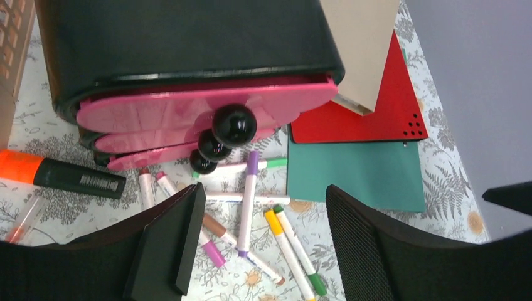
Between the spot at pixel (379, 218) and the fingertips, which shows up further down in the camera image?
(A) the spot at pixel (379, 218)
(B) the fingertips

A

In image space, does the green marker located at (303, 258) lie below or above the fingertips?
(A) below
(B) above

A

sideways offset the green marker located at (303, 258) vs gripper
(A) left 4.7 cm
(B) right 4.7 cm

B

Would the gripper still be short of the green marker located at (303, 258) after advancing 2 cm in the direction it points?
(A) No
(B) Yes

B

